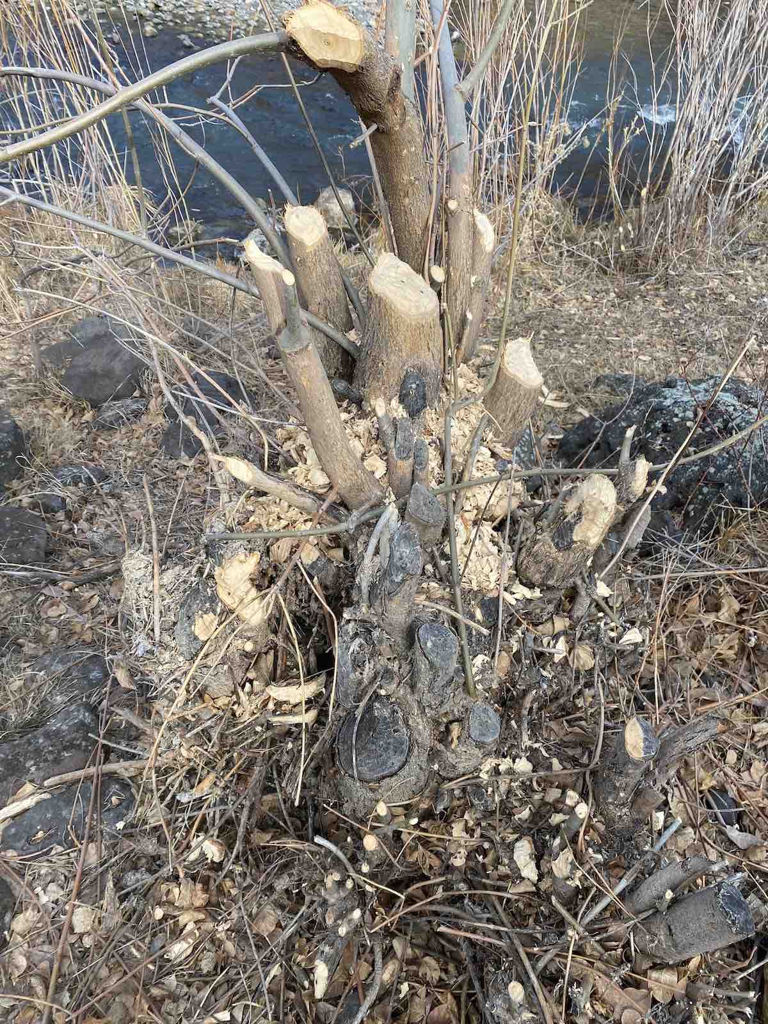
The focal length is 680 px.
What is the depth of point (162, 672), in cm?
109.8
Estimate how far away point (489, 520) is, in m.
1.103
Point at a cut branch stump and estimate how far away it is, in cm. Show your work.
Location: (514, 392)
Edges: (507, 447), (523, 338)
Apparent size = √((523 − 507)² + (447 − 338)²) = 110 px
True size ≈ 18.0 cm
Depth = focal length × true size / apparent size = 680 × 18.0 / 110 = 111.3 cm
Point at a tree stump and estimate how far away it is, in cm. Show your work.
Location: (320, 281)
Edges: (300, 206), (343, 378)
Apparent size = √((343 − 300)² + (378 − 206)²) = 177 px
True size ≈ 28.1 cm
Depth = focal length × true size / apparent size = 680 × 28.1 / 177 = 108.0 cm
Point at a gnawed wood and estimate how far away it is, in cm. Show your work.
Location: (397, 333)
Edges: (395, 397), (402, 261)
Apparent size = √((402 − 395)² + (397 − 261)²) = 136 px
True size ≈ 20.8 cm
Depth = focal length × true size / apparent size = 680 × 20.8 / 136 = 104.0 cm
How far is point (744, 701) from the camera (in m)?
1.132
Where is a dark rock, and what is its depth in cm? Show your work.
Location: (98, 360)
Edges: (44, 348), (141, 371)
Apparent size = √((141 − 44)² + (371 − 348)²) = 100 px
True size ≈ 27.3 cm
Depth = focal length × true size / apparent size = 680 × 27.3 / 100 = 185.6 cm
